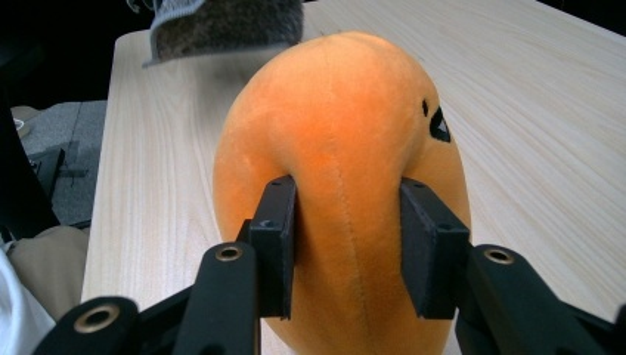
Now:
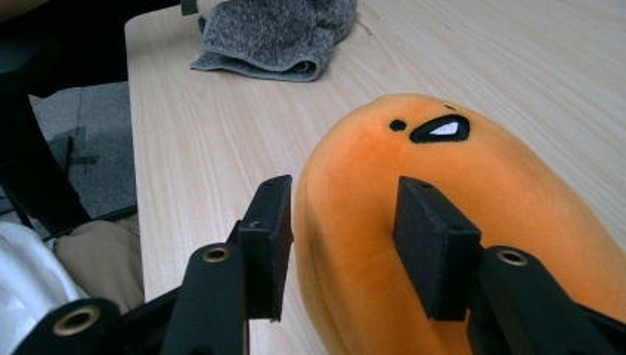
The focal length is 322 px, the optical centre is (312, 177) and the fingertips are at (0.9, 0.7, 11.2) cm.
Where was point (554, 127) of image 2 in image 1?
[512, 155]
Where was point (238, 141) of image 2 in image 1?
[204, 151]
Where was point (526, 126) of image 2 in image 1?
[486, 152]
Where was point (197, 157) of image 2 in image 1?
[161, 164]
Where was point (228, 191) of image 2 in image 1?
[185, 198]
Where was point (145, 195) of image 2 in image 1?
[102, 198]
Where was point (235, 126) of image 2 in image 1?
[204, 137]
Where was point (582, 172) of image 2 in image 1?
[536, 198]
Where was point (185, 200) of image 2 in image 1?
[142, 204]
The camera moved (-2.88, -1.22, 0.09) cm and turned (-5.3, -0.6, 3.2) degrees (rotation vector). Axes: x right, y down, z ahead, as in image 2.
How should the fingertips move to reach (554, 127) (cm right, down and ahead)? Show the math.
In image 1: (512, 155)
Lens distortion: small
Without the rotation = (512, 155) rotated by (5.3, 0.6, -3.2) degrees = (517, 113)
Parallax in x = 517 - 554 = -37 px
Pixels from centre = 517 - 312 = 205 px
Depth = (focal length × move right - pixels from centre × move ahead) / parallax = (322 × (-2.88) - 205 × 0.09) / (-37) = (-927.36 - 18.45) / (-37) = -945.81 / (-37) = 25.6 cm
Right of the camera = (x - centre x) × depth / focal length = (554 - 312) × 25.6 / 322 = 19.2 cm
Down from the camera = (y - centre y) × depth / focal length = (127 - 177) × 25.6 / 322 = -4.0 cm
Offset = (right, down, depth) - fingertips = (19.2, -4.0, 25.6) - (0.9, 0.7, 11.2) = (18.3, -4.7, 14.4) cm
Between the fingers? no
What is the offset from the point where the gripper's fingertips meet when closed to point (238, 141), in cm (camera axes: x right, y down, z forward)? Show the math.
In image 1: (204, 151)
Lens distortion: small
Without the rotation = (204, 151) rotated by (5.3, 0.6, -3.2) degrees = (204, 127)
Parallax in x = 204 - 238 = -34 px
Pixels from centre = 204 - 312 = -108 px
Depth = (focal length × move right - pixels from centre × move ahead) / parallax = (322 × (-2.88) - (-108) × 0.09) / (-34) = (-927.36 - (-9.72)) / (-34) = -917.64 / (-34) = 27.0 cm
Right of the camera = (x - centre x) × depth / focal length = (238 - 312) × 27.0 / 322 = -6.2 cm
Down from the camera = (y - centre y) × depth / focal length = (141 - 177) × 27.0 / 322 = -3.0 cm
Offset = (right, down, depth) - fingertips = (-6.2, -3.0, 27.0) - (0.9, 0.7, 11.2) = (-7.1, -3.7, 15.8) cm
Between the fingers? no
